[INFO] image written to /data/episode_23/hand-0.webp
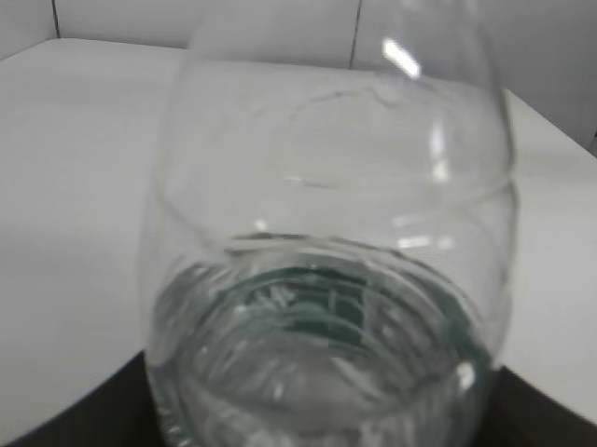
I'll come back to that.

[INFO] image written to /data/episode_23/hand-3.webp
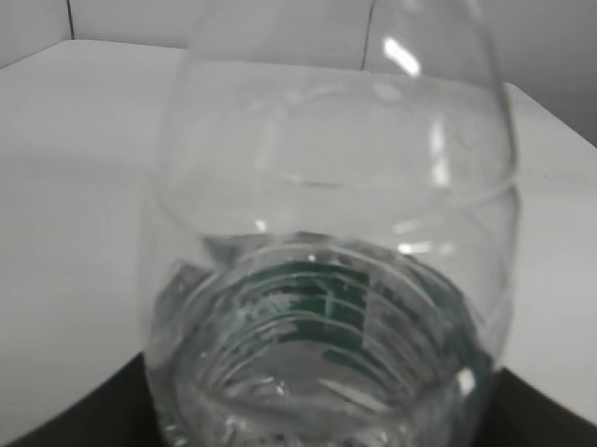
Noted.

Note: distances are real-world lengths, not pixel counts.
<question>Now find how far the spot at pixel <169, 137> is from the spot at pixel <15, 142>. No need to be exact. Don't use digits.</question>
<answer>One hundred sixteen millimetres</answer>
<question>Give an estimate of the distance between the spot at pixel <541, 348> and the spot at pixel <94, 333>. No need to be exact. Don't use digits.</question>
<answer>Two hundred one millimetres</answer>
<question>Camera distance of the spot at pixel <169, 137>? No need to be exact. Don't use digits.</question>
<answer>Three hundred ninety-eight millimetres</answer>
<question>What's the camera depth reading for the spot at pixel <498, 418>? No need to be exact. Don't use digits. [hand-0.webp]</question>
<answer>Seventy-three millimetres</answer>
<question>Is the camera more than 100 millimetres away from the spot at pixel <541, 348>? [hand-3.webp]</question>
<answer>Yep</answer>
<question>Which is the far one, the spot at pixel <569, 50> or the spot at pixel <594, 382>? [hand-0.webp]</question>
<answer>The spot at pixel <569, 50></answer>
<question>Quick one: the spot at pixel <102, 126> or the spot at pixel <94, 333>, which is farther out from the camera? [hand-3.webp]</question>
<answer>The spot at pixel <102, 126></answer>
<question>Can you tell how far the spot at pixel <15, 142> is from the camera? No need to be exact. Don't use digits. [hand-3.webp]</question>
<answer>Three hundred sixty-two millimetres</answer>
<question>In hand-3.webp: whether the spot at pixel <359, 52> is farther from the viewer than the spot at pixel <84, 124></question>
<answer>Yep</answer>
